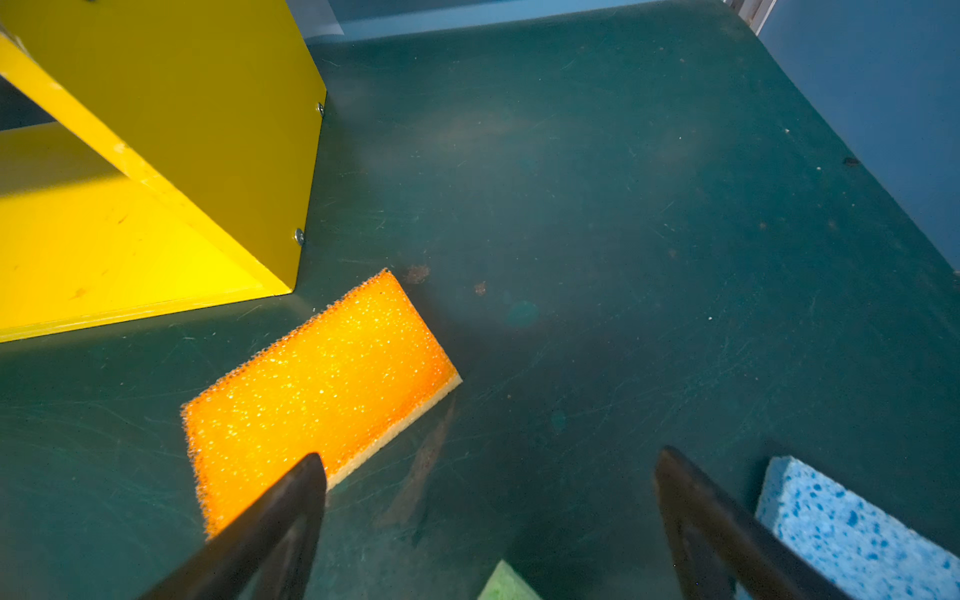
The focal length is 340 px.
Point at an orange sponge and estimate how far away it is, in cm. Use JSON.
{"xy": [328, 394], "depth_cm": 15.8}
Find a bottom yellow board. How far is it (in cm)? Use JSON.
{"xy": [101, 259], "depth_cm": 22.0}
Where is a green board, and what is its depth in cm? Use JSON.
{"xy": [685, 284], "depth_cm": 19.3}
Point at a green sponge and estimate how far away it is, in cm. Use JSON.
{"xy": [511, 582], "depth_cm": 13.7}
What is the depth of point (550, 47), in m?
0.318
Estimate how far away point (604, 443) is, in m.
0.158
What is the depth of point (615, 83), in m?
0.284
